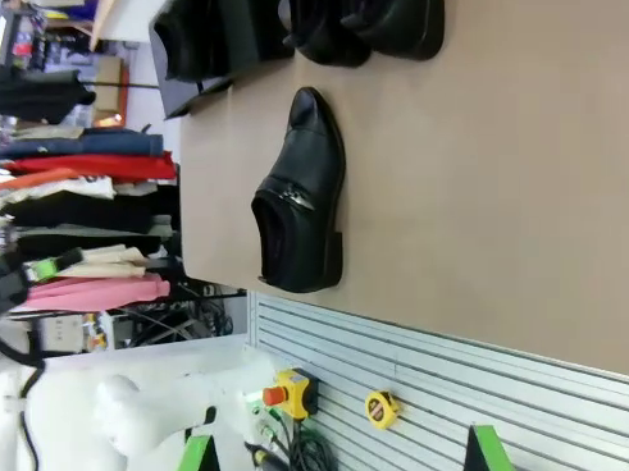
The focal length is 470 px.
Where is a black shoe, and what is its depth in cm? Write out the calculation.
Position in the image: (296, 199)
Edges: (260, 188), (340, 191)
Apparent size = √((340 - 260)² + (191 - 188)²) = 80 px
Real size ≈ 10.2 cm
Depth = focal length · real size / apparent size = 470 · 10.2 / 80 = 59.9 cm
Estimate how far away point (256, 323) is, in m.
1.11
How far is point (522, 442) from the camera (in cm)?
55.3
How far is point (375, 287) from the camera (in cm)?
55.6
